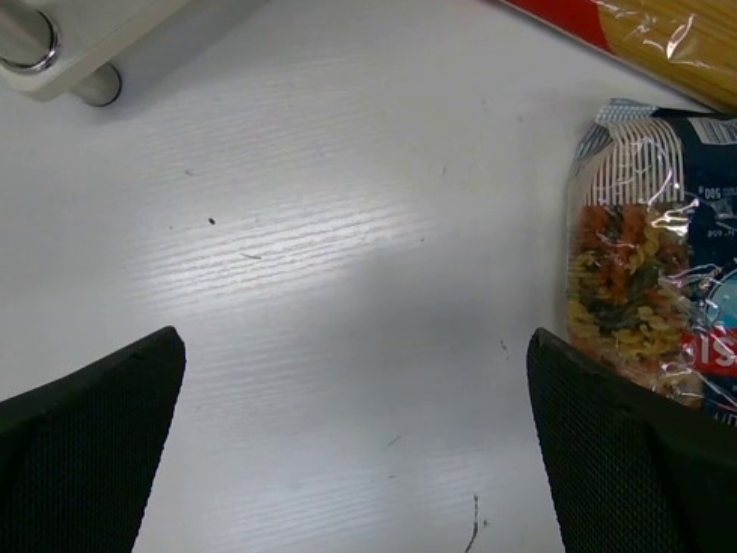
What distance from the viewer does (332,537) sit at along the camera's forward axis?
1.083 ft

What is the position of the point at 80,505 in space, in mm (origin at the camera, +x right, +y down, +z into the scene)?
(-48, 38, 98)

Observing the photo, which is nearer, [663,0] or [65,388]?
[65,388]

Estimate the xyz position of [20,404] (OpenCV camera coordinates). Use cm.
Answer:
(-5.7, 2.1, 9.6)

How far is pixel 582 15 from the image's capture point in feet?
0.985

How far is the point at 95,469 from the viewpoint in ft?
0.339

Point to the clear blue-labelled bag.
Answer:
(707, 296)

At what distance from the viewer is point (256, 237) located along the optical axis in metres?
0.326

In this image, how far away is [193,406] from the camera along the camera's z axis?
0.328m

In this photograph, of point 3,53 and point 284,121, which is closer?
point 3,53

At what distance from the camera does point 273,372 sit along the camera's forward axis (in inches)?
12.90

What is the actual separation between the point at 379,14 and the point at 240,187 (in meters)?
0.121

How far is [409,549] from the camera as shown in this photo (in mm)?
330

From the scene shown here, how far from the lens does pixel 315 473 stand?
32.9 centimetres

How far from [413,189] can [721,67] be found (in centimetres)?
17.0

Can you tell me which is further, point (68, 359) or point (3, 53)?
point (68, 359)

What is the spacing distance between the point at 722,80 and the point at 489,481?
0.247m

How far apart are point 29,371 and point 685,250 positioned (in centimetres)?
34.5
